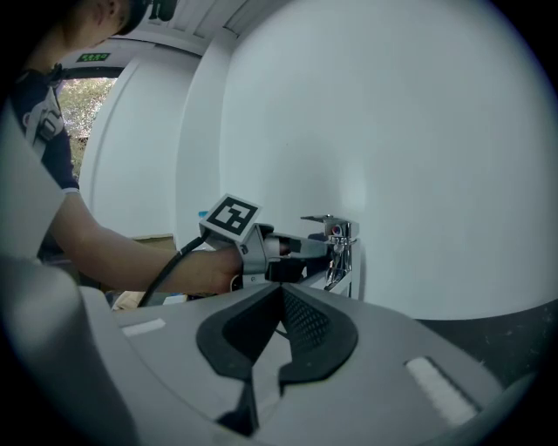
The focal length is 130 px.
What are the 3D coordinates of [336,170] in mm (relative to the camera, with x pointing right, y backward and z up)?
(110, -239, 99)

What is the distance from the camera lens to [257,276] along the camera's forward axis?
0.145 meters

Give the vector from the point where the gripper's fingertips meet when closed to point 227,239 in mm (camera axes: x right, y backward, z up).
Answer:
(-55, -44, 31)

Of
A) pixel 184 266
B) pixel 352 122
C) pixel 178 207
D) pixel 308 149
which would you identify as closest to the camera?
pixel 184 266

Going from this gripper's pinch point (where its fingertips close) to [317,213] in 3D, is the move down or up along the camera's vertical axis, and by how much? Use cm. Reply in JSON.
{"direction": "up", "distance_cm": 6.7}

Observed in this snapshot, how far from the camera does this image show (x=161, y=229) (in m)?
0.591

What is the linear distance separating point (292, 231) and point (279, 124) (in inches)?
11.86

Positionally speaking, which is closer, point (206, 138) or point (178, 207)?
point (178, 207)

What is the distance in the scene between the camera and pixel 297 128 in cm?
28.7

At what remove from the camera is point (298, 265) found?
188mm

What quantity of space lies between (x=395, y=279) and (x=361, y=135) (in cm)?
26.6

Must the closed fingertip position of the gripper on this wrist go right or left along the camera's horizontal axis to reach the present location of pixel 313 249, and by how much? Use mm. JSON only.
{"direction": "right", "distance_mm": 54}

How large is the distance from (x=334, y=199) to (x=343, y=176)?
4.9 cm

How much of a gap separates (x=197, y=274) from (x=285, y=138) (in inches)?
13.85

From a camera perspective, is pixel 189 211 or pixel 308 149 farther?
pixel 189 211

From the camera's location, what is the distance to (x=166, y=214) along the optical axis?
24.15 inches

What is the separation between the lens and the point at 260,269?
14.6cm

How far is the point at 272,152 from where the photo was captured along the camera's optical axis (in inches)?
13.62

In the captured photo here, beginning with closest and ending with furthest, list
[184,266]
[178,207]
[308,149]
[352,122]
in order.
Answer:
[184,266], [352,122], [308,149], [178,207]

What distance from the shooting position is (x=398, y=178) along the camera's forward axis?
16.7 cm

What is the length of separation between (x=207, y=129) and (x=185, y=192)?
0.338 metres

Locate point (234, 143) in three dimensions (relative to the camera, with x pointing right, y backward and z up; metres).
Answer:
(-0.183, -0.473, 0.313)

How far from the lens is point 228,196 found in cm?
18.6

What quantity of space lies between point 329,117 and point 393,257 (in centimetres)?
30.4

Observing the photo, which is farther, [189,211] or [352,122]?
[189,211]

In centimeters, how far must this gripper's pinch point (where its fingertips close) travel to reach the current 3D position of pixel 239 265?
6.5

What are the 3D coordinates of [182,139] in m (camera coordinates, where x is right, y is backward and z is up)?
(-0.425, -0.443, 0.353)
